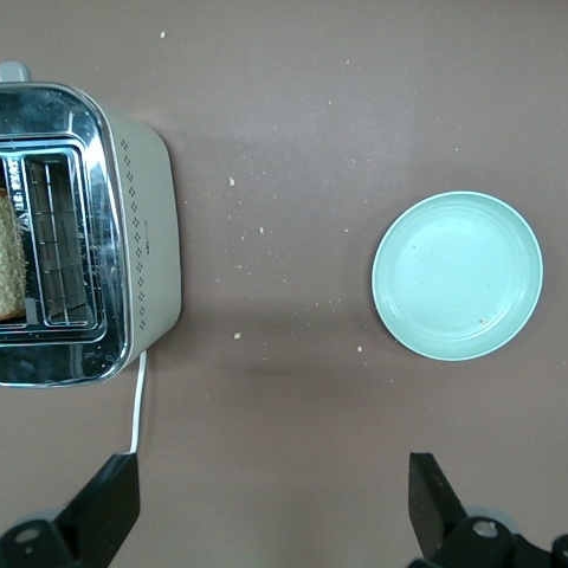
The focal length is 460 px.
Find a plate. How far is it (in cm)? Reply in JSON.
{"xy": [457, 272], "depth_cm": 54.1}
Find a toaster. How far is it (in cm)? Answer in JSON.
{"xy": [83, 170], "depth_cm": 35.5}
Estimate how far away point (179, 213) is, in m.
0.538
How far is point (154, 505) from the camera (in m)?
0.603
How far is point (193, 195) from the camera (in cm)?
53.5
